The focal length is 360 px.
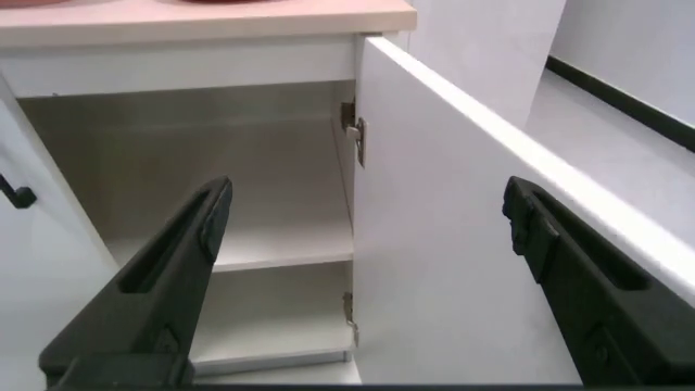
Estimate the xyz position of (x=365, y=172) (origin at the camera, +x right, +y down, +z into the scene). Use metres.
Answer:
(0.023, -0.030, 0.409)

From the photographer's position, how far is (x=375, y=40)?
1.049ft

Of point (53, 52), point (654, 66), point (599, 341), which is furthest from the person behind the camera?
point (654, 66)

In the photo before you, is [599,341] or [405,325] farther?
[405,325]

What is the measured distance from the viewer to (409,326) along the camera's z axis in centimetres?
34.9

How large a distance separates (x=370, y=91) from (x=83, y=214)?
0.399 m

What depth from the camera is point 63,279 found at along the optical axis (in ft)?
1.694

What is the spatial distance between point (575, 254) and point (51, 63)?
432 mm

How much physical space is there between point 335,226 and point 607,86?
1.815 meters

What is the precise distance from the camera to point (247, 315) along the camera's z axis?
79.0cm

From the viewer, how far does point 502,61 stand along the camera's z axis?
0.979 metres

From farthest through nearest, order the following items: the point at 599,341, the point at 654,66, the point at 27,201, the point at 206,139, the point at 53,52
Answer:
the point at 654,66
the point at 206,139
the point at 27,201
the point at 53,52
the point at 599,341

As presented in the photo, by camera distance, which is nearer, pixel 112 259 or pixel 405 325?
pixel 405 325

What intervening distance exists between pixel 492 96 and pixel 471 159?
984mm

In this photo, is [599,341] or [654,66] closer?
[599,341]

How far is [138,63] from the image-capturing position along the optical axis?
33.6cm

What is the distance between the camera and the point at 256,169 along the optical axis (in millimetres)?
729

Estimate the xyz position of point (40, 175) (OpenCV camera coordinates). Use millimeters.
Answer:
(-347, -26, 404)

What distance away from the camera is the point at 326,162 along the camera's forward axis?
29.51 inches

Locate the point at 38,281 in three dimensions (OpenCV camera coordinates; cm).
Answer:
(-44.4, 12.1, 51.6)

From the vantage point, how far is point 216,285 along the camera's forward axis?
835 mm

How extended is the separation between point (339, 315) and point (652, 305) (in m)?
0.758

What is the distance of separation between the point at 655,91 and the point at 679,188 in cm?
49.4
